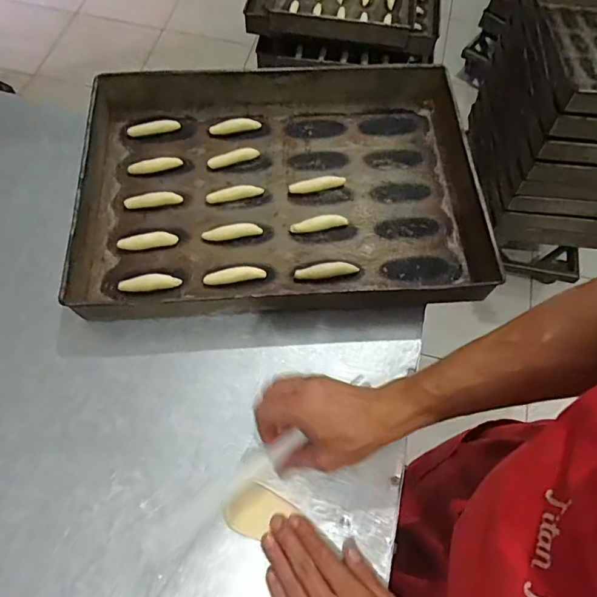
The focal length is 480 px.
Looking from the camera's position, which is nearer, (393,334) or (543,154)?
(393,334)

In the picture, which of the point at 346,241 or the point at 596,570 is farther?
the point at 346,241

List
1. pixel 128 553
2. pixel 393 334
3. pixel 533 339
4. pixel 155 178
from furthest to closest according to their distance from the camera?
pixel 155 178 → pixel 393 334 → pixel 128 553 → pixel 533 339

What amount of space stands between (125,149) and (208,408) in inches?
16.02

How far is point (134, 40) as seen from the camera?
1957 millimetres

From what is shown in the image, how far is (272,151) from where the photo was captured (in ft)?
2.31

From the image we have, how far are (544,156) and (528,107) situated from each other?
17.4cm

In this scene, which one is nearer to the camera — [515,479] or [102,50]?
[515,479]

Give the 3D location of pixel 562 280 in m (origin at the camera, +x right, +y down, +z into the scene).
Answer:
(0.828, -0.056, 1.517)

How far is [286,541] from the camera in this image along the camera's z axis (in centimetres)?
48.0

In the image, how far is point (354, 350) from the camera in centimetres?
58.4

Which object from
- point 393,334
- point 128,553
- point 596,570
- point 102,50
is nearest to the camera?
point 596,570

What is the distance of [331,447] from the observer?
18.11 inches

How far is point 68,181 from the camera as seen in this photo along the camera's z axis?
0.67 meters

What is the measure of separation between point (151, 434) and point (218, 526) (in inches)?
4.87

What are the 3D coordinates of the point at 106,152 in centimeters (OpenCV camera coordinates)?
(-27.2, -20.6, 68.3)

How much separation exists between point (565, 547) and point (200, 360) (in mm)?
413

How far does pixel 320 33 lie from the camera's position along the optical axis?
46.15 inches

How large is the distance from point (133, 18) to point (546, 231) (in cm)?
171.0

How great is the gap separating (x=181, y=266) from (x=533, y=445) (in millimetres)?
447

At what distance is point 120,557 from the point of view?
1.596 ft

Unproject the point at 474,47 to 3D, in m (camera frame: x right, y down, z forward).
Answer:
(0.672, -0.959, 1.841)

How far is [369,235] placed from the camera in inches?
25.80
